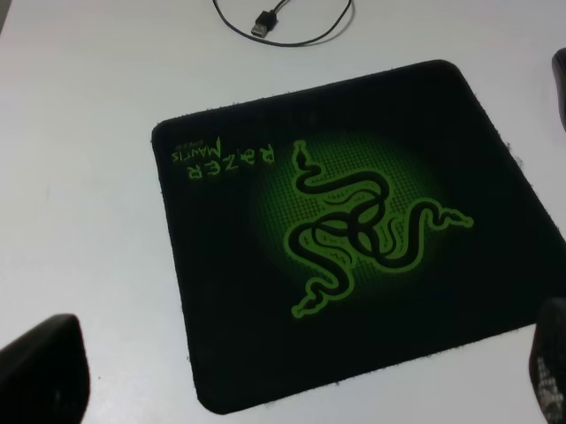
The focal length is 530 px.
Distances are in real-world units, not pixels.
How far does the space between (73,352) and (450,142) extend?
0.392 meters

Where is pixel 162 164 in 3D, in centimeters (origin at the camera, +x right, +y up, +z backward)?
(-10.2, 4.1, -43.7)

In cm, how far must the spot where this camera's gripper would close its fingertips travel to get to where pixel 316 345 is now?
23.9

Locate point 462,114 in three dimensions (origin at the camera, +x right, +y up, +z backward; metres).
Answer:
(0.148, 0.086, -0.458)

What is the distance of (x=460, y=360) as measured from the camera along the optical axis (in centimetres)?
35.2

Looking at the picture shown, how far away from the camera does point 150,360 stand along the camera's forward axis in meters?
0.355

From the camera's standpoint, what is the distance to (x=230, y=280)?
38.2cm

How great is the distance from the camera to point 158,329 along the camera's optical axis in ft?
1.206

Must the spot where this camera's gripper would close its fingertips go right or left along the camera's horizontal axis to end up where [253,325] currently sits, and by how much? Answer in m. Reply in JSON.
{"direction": "left", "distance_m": 0.027}

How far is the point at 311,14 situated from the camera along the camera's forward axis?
20.85 inches

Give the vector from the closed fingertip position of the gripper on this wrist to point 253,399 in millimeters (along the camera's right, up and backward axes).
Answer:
(-25, -86, -217)

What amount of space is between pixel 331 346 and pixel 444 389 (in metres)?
0.076

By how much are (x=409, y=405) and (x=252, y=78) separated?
0.304 metres

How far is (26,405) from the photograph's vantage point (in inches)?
3.35

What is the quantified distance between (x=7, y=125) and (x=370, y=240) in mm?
325

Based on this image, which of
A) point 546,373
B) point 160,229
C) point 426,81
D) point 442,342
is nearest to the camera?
point 546,373

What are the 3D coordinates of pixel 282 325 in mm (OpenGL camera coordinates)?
(-4, -75, -364)

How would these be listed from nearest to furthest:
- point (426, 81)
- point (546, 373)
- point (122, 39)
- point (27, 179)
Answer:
point (546, 373)
point (27, 179)
point (426, 81)
point (122, 39)

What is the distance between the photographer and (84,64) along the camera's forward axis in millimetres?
500

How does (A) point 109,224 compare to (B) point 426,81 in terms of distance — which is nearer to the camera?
(A) point 109,224

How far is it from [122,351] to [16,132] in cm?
41.8

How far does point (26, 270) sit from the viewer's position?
394 mm

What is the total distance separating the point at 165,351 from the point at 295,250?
0.114 meters

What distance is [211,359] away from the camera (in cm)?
35.4

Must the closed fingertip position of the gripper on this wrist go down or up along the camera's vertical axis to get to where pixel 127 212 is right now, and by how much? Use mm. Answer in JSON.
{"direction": "up", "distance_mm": 32}

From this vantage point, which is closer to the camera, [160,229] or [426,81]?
[160,229]
